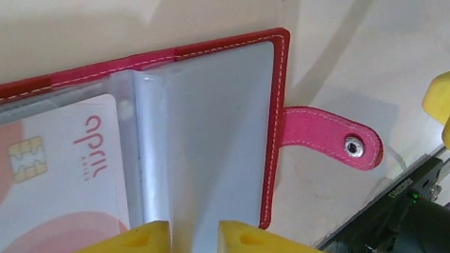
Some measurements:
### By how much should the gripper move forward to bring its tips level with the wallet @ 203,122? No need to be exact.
~5 cm

